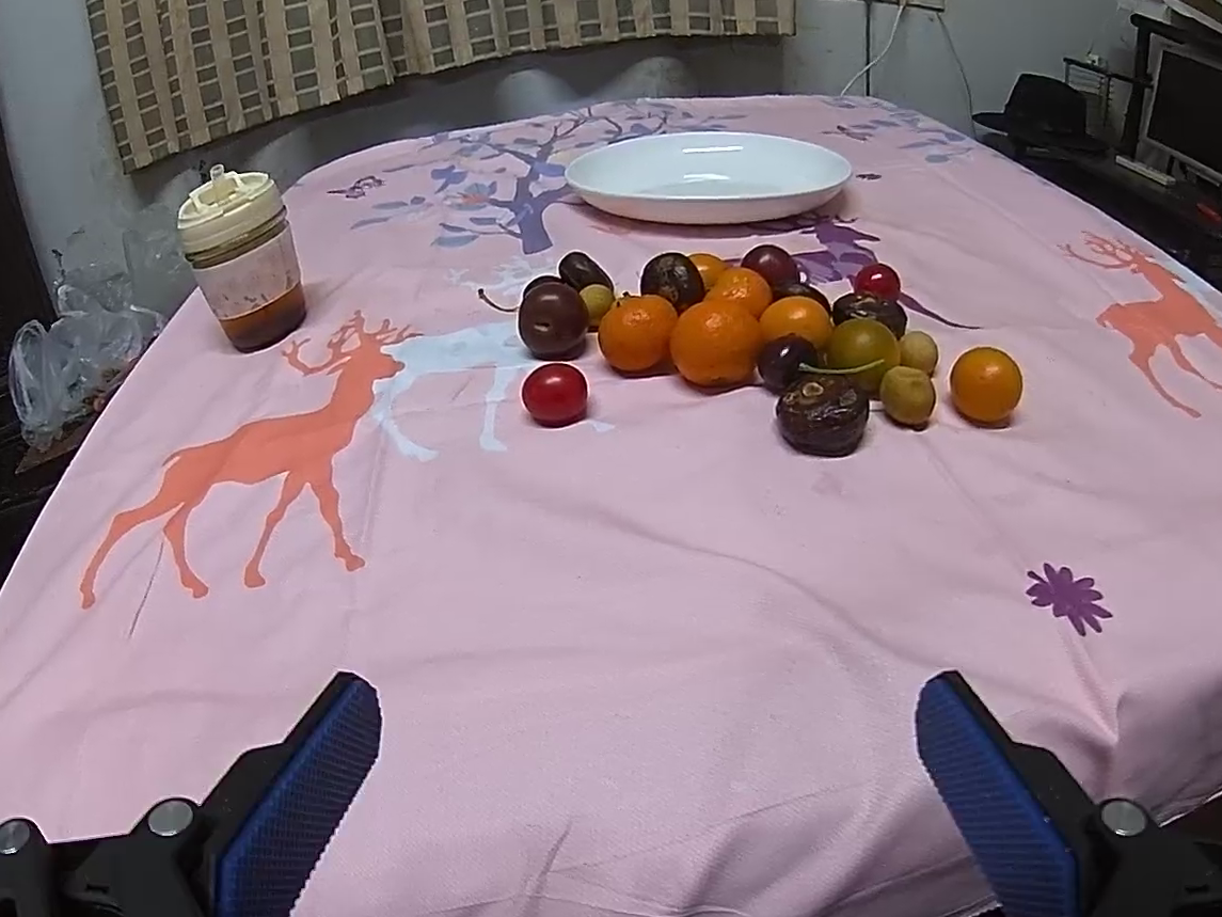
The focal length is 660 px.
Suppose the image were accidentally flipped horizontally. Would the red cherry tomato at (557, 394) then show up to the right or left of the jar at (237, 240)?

Left.

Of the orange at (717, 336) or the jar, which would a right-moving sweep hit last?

The orange.

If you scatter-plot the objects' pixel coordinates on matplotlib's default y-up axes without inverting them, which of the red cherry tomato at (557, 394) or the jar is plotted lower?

The jar.

